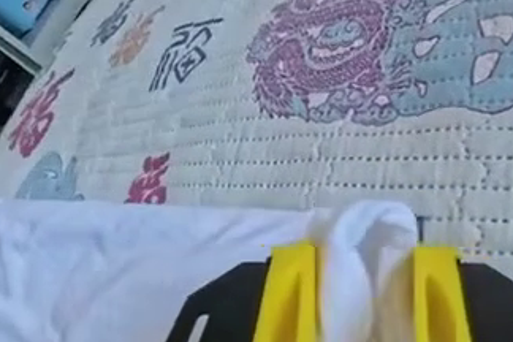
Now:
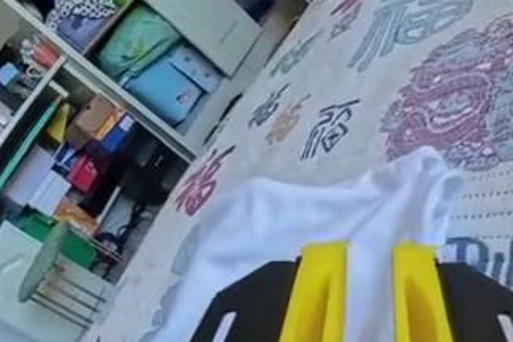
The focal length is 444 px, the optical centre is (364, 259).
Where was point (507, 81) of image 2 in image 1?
[409, 11]
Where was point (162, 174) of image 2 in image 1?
[7, 91]
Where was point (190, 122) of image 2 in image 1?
[37, 31]
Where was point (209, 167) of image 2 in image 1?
[46, 94]
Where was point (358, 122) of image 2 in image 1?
[219, 47]
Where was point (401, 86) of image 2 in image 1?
[274, 4]
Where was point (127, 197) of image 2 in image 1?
out of view
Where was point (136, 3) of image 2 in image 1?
out of view
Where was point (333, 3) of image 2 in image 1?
out of view
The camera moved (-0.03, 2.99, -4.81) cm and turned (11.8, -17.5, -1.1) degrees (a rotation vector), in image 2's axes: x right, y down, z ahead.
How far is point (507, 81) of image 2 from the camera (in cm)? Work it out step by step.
Same point in image 1: (409, 11)
Lens distortion: too large to triangulate
Depth ≈ 25.9 cm
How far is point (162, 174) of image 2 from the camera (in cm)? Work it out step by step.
Same point in image 1: (7, 91)
Lens distortion: too large to triangulate
Depth ≈ 185.1 cm
